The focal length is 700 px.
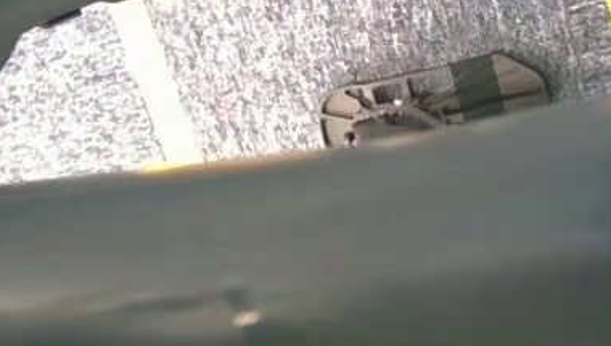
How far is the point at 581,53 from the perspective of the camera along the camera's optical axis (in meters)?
0.520

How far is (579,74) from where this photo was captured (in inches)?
20.73

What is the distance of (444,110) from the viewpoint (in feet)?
1.878

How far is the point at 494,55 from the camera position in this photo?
0.543 meters

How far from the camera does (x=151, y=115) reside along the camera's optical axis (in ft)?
2.301

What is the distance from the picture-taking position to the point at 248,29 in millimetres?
628

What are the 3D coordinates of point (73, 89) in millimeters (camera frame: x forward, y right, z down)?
(725, -226, -85)

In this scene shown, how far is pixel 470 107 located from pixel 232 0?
23.2 centimetres

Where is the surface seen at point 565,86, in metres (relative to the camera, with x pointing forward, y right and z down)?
(0.535, 0.210, -0.069)

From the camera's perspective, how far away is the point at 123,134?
723 mm

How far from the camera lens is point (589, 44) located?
0.515 meters

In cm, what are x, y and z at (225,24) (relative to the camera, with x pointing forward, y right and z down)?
(63.5, -7.0, -13.4)

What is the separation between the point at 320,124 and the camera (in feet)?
2.097
